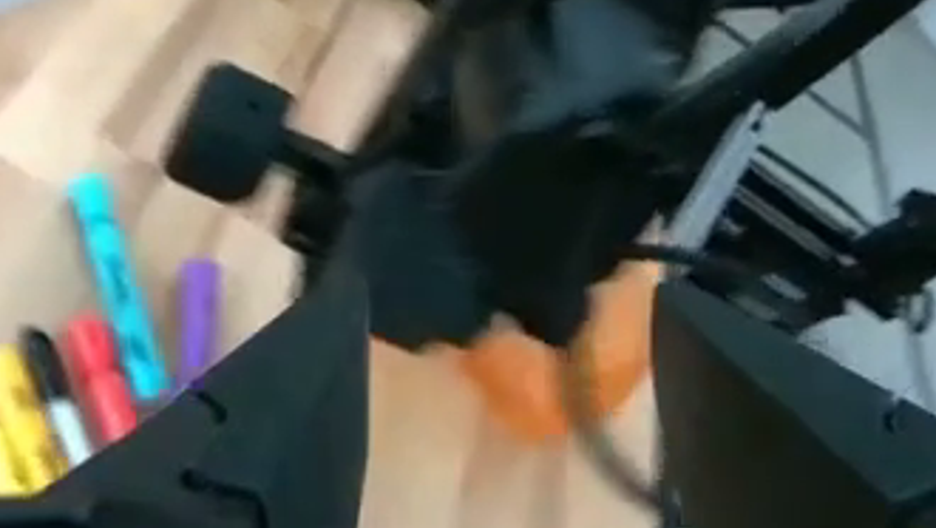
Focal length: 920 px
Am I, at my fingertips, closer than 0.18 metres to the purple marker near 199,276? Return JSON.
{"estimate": false}

